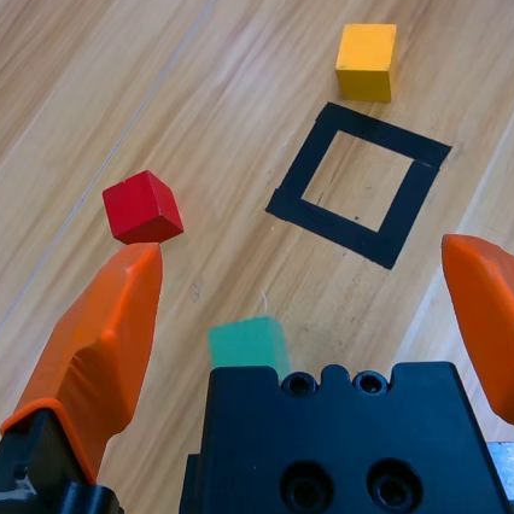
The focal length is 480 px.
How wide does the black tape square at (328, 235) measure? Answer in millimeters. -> Around 100 millimeters, I'd say.
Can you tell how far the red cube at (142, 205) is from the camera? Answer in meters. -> I'd say 0.340 meters.
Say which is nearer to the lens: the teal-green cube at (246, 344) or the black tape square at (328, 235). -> Should be the teal-green cube.
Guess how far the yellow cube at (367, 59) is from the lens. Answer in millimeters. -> 335 millimeters from the camera.
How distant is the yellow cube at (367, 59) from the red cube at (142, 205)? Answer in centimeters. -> That's roughly 19.0 centimeters.
